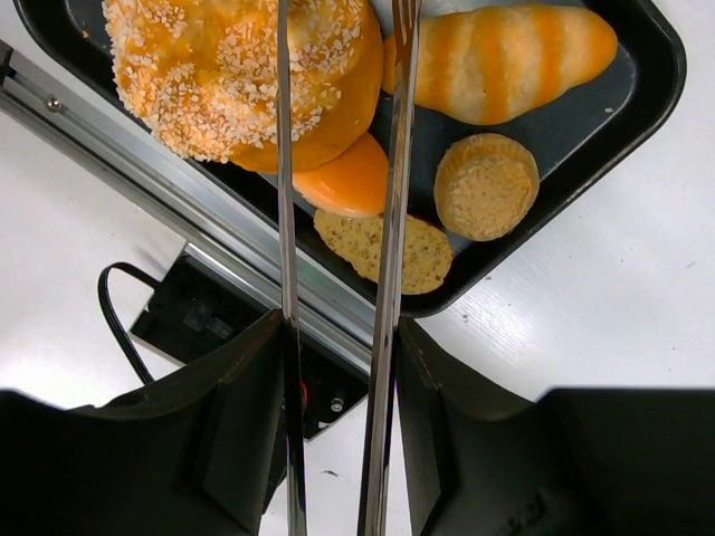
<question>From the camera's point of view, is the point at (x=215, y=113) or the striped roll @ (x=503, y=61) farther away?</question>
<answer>The more distant is the striped roll @ (x=503, y=61).</answer>
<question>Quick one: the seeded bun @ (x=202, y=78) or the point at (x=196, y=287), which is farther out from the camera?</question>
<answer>It's the point at (x=196, y=287).</answer>
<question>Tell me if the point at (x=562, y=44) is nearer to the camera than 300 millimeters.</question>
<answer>Yes.</answer>
